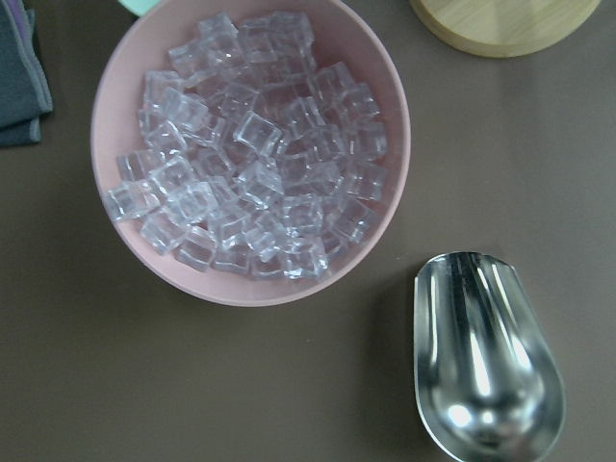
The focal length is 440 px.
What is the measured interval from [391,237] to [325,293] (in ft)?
0.234

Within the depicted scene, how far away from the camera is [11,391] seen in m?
0.425

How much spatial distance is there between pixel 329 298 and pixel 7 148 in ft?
1.062

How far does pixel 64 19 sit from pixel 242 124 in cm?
21.1

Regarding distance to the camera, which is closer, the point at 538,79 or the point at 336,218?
the point at 336,218

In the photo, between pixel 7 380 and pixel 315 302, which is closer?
pixel 315 302

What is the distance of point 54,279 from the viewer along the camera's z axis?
411 millimetres

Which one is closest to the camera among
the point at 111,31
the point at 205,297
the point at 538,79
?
the point at 205,297

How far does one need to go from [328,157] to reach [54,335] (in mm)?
306

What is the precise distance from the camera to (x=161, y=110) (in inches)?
11.98

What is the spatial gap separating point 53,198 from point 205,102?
0.188m

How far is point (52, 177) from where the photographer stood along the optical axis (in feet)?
1.328

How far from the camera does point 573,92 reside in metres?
0.339

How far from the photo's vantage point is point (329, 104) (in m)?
0.321

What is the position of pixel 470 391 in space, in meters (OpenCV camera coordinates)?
(0.122, 0.123, 0.337)

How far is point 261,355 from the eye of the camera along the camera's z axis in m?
0.383

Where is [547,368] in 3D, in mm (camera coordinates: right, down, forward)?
(181, 105, 337)

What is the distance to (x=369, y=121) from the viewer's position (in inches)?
11.98

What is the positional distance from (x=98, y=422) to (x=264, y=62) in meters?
0.352

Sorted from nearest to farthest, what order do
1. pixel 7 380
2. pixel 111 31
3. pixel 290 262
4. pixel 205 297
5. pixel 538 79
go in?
1. pixel 205 297
2. pixel 290 262
3. pixel 538 79
4. pixel 111 31
5. pixel 7 380

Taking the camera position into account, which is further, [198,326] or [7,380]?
[7,380]

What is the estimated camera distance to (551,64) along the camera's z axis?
0.340 m

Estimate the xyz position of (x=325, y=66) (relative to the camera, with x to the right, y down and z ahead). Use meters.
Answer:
(0.012, -0.116, 0.317)
